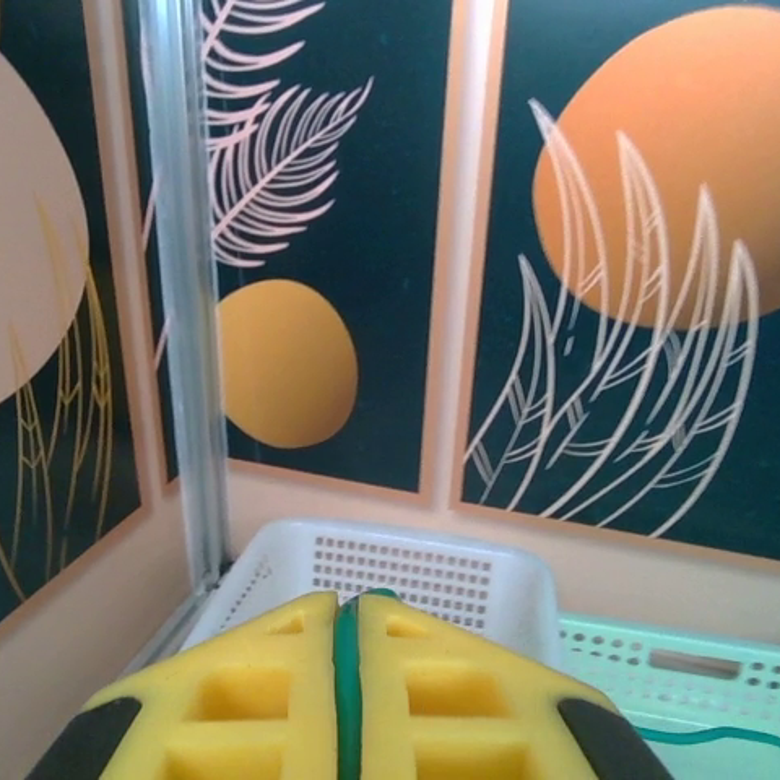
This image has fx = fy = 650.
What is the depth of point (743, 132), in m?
0.454
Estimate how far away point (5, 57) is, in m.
0.416
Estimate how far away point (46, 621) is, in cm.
51.5
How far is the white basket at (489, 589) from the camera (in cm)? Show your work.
Physical span ≈ 27.1 cm
Opposite edges: (221, 582), (556, 599)
Span in pixels = √((556 - 221)² + (599 - 582)²) = 335 px
Distance = focal length × physical span / span in pixels = 650 × 27.1 / 335 = 52.6 cm
